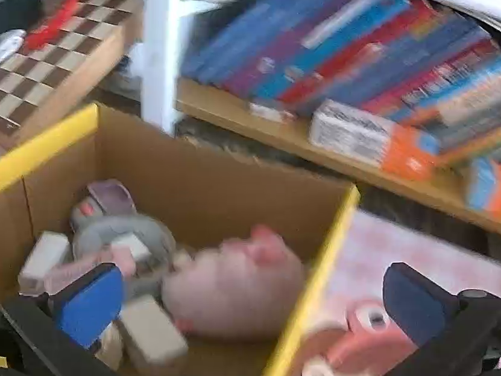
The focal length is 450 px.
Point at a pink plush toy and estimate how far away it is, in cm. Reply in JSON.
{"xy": [240, 289], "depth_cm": 29.8}
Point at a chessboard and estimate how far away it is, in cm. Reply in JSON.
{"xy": [32, 90], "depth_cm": 50.2}
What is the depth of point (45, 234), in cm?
33.8
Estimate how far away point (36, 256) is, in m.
0.32
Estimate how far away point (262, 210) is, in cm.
35.5
